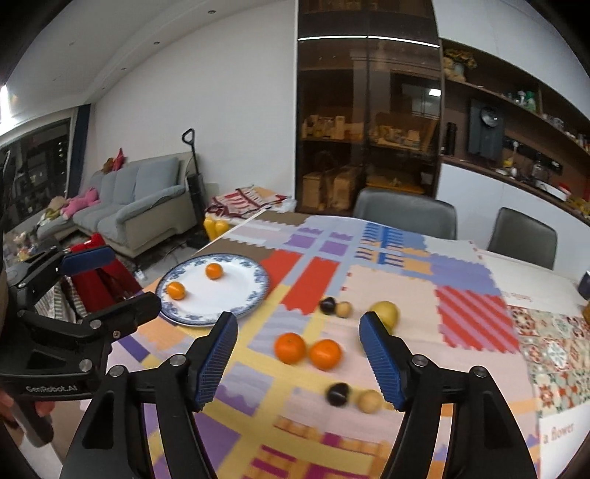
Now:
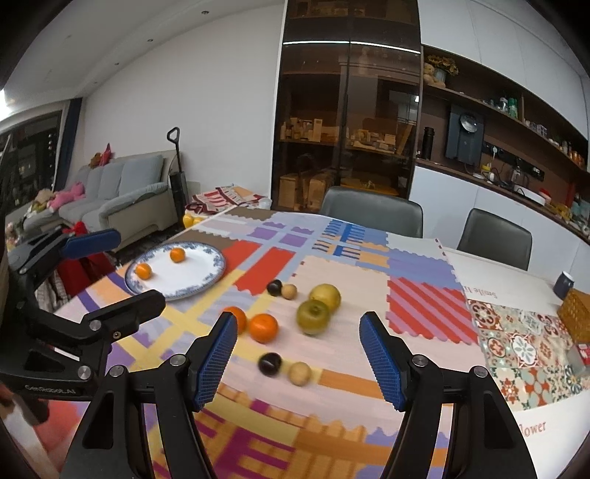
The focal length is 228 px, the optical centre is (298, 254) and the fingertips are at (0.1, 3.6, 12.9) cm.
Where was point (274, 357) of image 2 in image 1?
[344, 388]
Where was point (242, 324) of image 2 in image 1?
[301, 350]
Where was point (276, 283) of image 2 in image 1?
[329, 300]
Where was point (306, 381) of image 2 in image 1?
[376, 408]
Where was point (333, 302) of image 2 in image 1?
[394, 320]
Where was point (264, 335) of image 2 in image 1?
[327, 363]
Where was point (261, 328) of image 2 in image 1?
[324, 355]
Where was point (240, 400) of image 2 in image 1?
[311, 436]
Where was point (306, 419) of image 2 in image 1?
[378, 446]
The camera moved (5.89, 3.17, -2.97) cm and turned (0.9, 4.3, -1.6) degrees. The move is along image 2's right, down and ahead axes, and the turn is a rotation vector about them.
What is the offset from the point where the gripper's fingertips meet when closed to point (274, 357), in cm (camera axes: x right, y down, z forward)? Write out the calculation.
Match in image 1: (344, 388)
Lens distortion: too large to triangulate
Depth: about 24.9 cm
Right of the camera: about -2.8 cm
Down from the camera: about 12.3 cm
Offset = (right, down, depth) - fingertips = (-2.8, 12.3, 24.9) - (0.1, 3.6, 12.9) = (-2.9, 8.7, 12.0) cm
Is that point where the fingertips would close? no
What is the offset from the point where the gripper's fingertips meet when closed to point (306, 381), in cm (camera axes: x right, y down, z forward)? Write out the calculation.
Match in image 1: (376, 408)
Lens distortion: too large to triangulate
Depth: about 23.3 cm
Right of the camera: about 0.8 cm
Down from the camera: about 14.7 cm
Offset = (right, down, depth) - fingertips = (0.8, 14.7, 23.3) - (0.1, 3.6, 12.9) = (0.7, 11.1, 10.4) cm
Is that point where the fingertips would close? no
